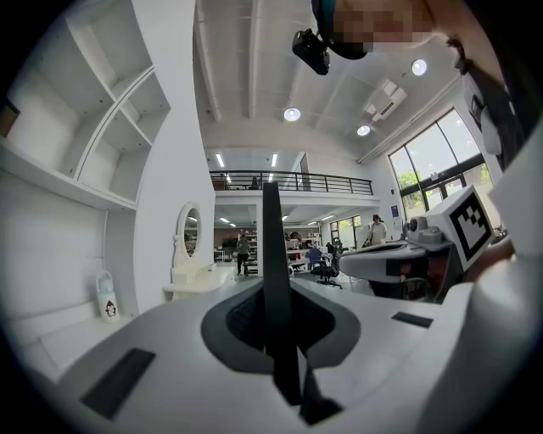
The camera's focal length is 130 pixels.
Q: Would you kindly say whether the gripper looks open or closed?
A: It looks closed.
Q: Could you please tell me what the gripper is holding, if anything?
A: It doesn't appear to be holding anything.
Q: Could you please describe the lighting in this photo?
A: The space is brightly lit by ceiling lights and daylight from large windows.
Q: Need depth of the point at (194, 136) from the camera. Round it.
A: In this image, the depth of the point at (194, 136) is roughly 1.3m.
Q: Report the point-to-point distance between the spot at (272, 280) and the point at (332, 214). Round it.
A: The vector from the spot at (272, 280) to the point at (332, 214) has a length of 6.4m.
